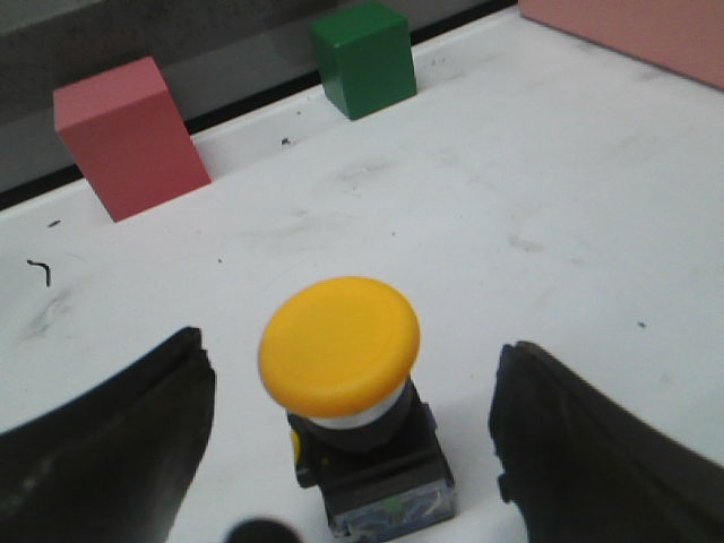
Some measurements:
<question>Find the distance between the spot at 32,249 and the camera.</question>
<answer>approx. 12.5 in</answer>
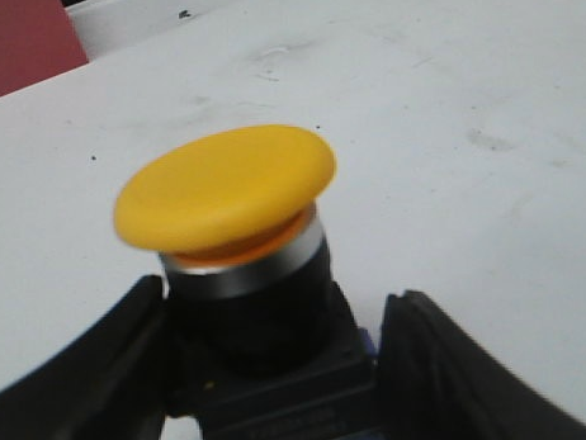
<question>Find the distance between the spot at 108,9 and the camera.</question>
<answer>approx. 12.8 in</answer>
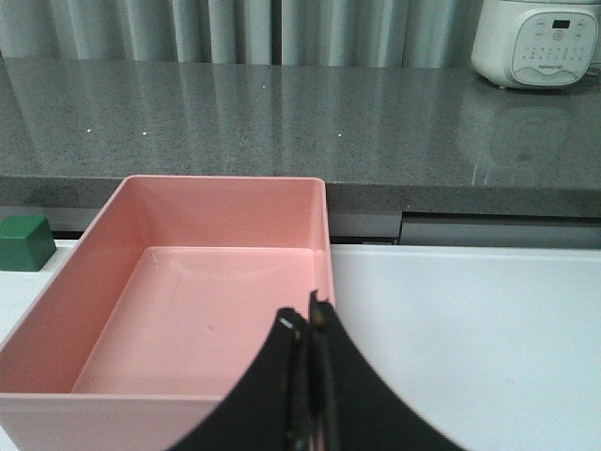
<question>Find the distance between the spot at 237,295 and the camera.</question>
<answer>approx. 20.7 in</answer>
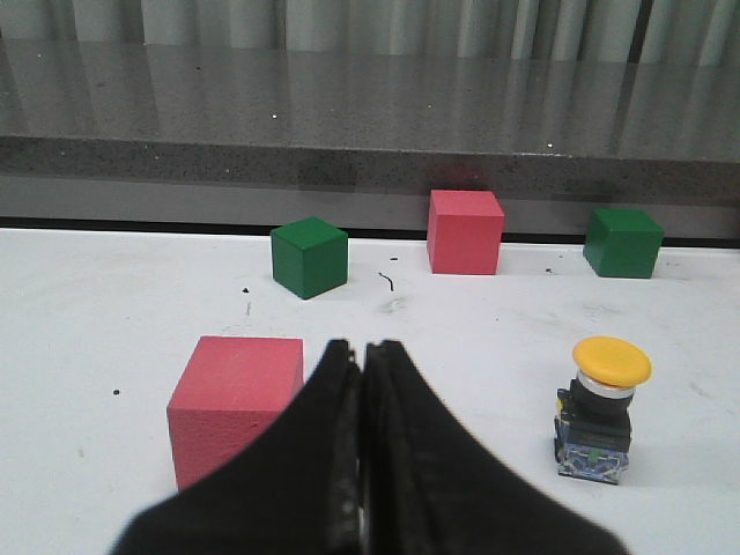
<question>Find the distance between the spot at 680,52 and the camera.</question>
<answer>approx. 45.0 in</answer>
